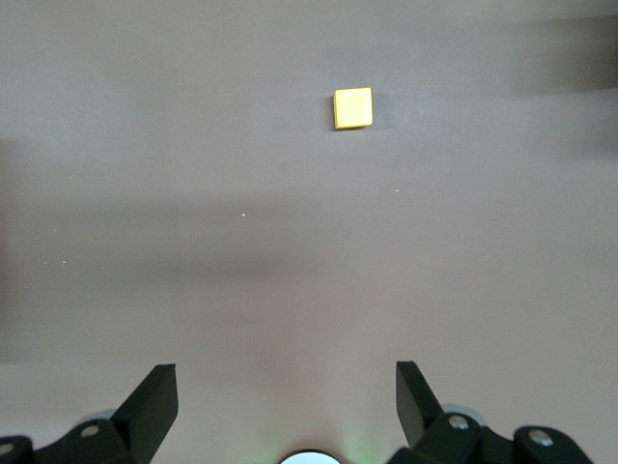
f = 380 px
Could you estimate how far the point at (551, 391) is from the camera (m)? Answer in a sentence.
Measured from the camera, the point at (551, 391) is 0.660 metres away.
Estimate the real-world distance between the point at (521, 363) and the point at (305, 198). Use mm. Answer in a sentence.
The straight-line distance between the point at (521, 363) and the point at (305, 198) is 477 millimetres.
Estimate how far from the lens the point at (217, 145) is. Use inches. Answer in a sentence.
From where the picture was taken, the point at (217, 145) is about 22.7 inches away.
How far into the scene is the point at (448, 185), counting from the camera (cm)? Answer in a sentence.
The point at (448, 185) lies at roughly 58.4 centimetres from the camera.
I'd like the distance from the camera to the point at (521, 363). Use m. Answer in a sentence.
The camera is separated from the point at (521, 363) by 0.650 metres.
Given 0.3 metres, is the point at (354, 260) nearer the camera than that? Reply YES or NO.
NO
